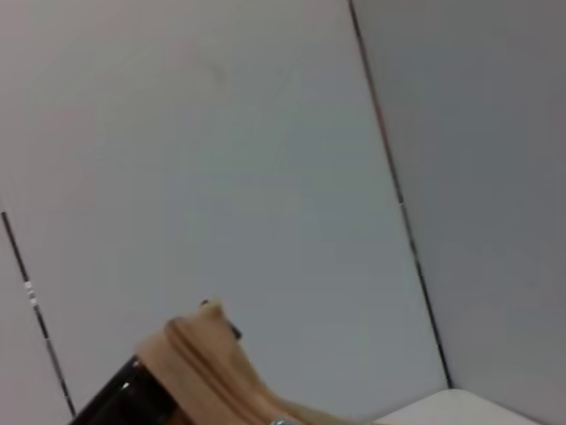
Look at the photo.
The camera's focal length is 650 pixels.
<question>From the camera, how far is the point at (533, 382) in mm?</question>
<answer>The depth is 629 millimetres.</answer>
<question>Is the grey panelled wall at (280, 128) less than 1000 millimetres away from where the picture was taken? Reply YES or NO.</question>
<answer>YES.</answer>
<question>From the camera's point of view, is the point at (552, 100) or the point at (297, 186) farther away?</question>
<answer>Looks like the point at (297, 186).</answer>
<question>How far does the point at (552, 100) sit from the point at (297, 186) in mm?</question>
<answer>My estimate is 270 millimetres.</answer>
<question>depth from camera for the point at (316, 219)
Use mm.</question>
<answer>Looks like 698 millimetres.</answer>
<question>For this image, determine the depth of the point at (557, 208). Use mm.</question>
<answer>Depth: 544 millimetres.</answer>
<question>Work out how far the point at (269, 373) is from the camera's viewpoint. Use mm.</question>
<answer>About 693 millimetres from the camera.</answer>
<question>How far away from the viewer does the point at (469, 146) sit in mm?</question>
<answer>I'd say 619 millimetres.</answer>
